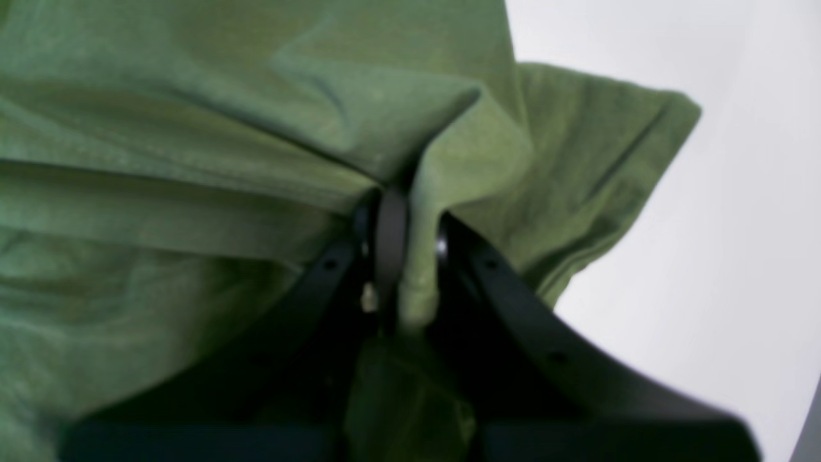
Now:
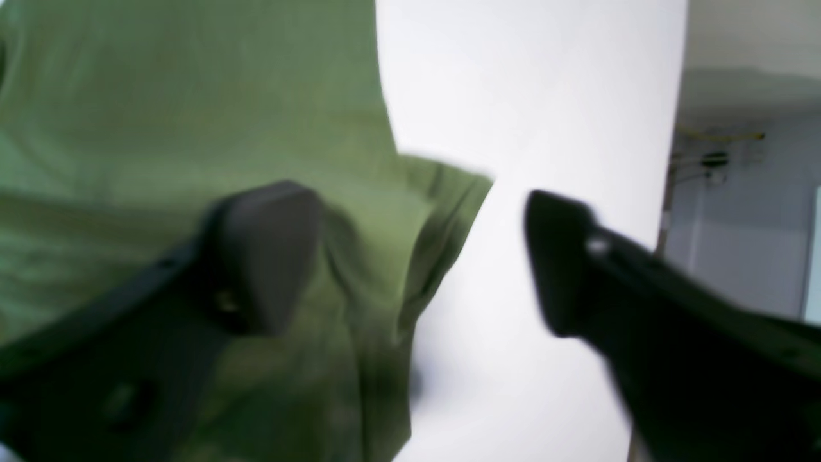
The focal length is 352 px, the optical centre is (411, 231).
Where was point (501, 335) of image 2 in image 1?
hidden
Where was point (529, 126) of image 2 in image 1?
[724, 92]
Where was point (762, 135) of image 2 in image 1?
out of view
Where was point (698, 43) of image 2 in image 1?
out of view
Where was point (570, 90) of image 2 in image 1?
[789, 40]
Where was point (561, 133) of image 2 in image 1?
[768, 106]
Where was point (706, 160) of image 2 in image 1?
out of view
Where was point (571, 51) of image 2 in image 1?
out of view
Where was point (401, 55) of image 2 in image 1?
out of view
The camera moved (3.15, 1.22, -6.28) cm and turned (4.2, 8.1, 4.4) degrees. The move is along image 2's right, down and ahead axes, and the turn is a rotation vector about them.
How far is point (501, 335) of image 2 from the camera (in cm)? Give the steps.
Match in image 1: hidden, so can't triangulate
Depth by eye ≈ 23.6 cm
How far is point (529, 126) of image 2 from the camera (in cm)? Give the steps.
Match in image 1: (724, 92)
Lens distortion: small
Without the rotation = (724, 92) rotated by (-4.2, -8.1, -4.4) degrees = (629, 115)
Shift in x = 629 − 529 = 100 px
Pixels from centre = 629 − 411 = 218 px
Depth = (focal length × move right − pixels from centre × move ahead) ÷ shift = (352 × 3.15 − 218 × (-6.28)) ÷ 100 = (1108.8 − (-1369.04)) ÷ 100 = 2477.84 ÷ 100 = 24.8 cm
